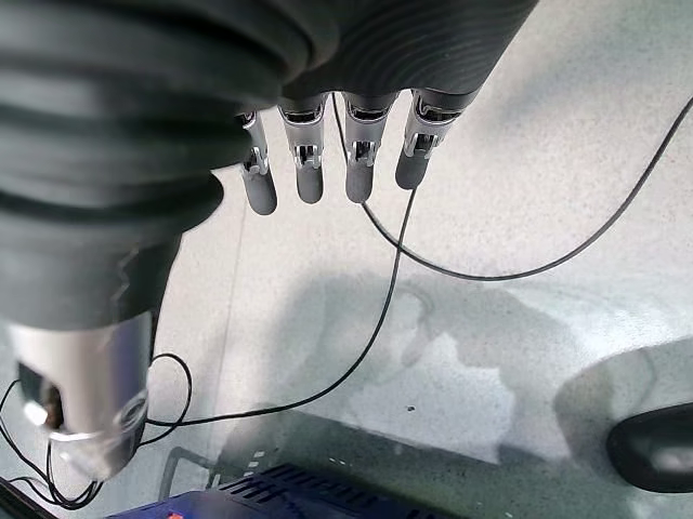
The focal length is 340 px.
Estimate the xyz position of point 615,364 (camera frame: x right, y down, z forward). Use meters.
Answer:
(0.310, 0.098, 0.377)

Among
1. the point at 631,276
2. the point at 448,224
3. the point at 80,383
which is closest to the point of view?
the point at 80,383

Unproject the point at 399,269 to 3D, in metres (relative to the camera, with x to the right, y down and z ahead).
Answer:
(0.099, -0.007, 0.495)

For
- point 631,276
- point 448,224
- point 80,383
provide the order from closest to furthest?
1. point 80,383
2. point 631,276
3. point 448,224

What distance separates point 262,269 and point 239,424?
25.4cm

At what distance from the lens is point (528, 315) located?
0.421 metres

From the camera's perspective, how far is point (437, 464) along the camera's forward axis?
1.370 ft

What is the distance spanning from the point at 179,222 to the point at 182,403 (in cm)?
64.7

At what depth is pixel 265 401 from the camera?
21.16 inches

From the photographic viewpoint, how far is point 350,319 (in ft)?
1.668

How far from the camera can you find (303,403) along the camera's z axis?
1.672 feet

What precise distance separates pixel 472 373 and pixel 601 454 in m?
0.144

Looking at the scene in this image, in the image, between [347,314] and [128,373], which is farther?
[347,314]

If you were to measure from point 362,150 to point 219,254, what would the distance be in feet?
1.809

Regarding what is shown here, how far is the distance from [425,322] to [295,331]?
201 millimetres

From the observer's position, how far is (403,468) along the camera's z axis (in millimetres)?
430

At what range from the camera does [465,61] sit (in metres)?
0.073

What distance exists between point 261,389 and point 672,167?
0.604 meters

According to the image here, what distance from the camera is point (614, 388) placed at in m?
0.372

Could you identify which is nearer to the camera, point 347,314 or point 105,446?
point 105,446

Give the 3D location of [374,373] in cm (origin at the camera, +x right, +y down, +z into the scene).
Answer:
(6.1, 13.7, 47.5)

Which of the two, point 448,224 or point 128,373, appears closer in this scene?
point 128,373

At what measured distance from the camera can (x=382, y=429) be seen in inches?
17.86
